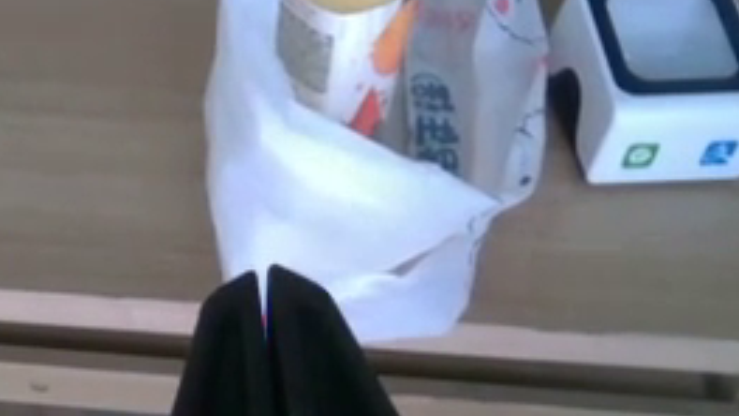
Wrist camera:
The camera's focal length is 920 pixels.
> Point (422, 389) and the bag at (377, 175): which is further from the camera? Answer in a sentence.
I think point (422, 389).
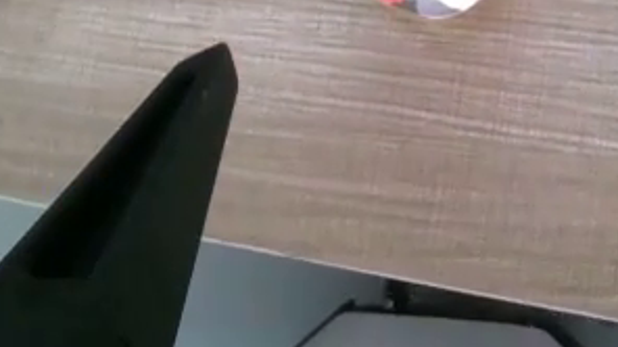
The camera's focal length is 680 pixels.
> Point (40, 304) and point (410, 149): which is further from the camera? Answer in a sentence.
I think point (410, 149).
